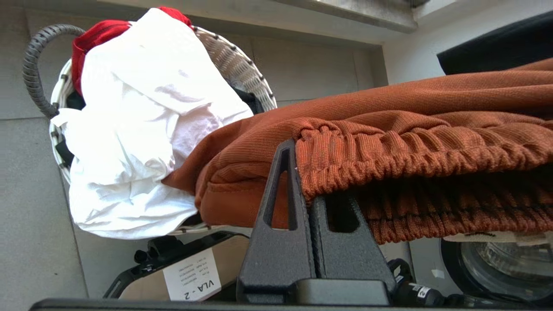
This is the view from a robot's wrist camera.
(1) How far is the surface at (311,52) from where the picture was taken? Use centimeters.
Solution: 123.7 cm.
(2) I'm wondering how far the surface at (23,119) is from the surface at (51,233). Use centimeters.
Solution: 26.5 cm.
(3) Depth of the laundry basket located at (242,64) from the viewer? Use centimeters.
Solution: 60.7 cm.
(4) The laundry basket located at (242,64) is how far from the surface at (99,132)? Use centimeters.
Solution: 32.6 cm.
